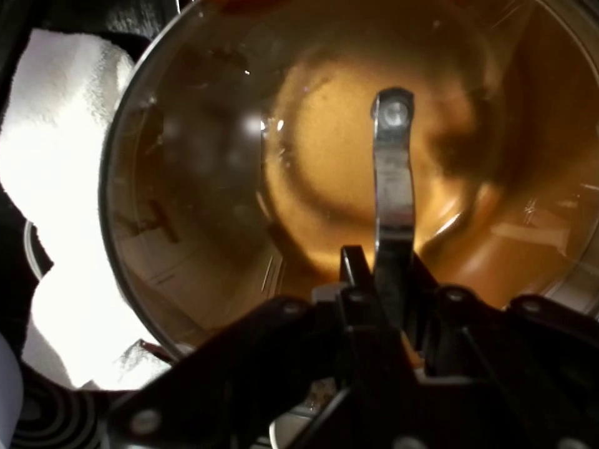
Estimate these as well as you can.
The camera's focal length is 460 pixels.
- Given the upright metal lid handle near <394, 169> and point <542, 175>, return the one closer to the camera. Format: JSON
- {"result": "upright metal lid handle near <394, 169>"}
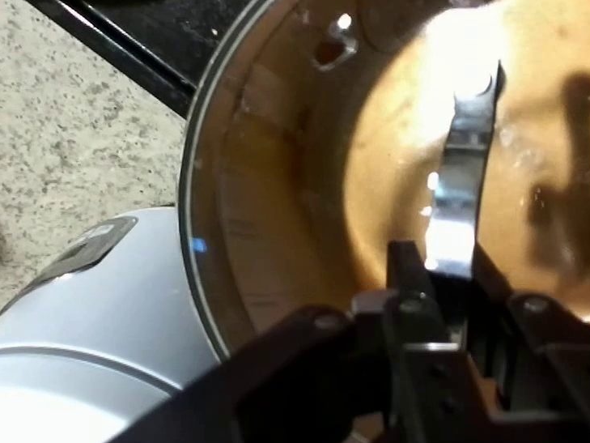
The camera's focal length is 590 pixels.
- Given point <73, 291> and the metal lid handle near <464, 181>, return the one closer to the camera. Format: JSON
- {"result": "metal lid handle near <464, 181>"}
